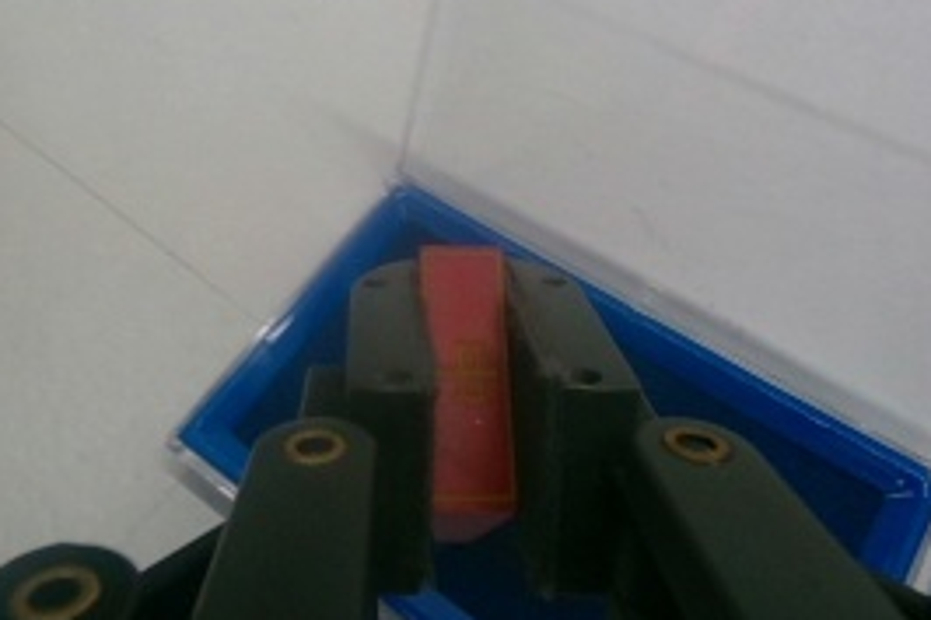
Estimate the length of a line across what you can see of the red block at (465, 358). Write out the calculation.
Real size ≈ 3.9 cm
Edges: (460, 248), (475, 539)
Size in pixels = √((475 − 460)² + (539 − 248)²) = 291 px
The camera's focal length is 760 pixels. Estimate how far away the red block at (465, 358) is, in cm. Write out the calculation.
Distance from the camera = focal length × real size ÷ size in pixels = 760 × 3.9 ÷ 291 = 10.2 cm
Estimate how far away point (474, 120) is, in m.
0.223
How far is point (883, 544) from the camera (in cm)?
14.4
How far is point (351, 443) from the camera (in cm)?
7.2
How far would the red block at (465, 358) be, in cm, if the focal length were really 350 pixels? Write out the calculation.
Distance from the camera = focal length × real size ÷ size in pixels = 350 × 3.9 ÷ 291 = 4.7 cm
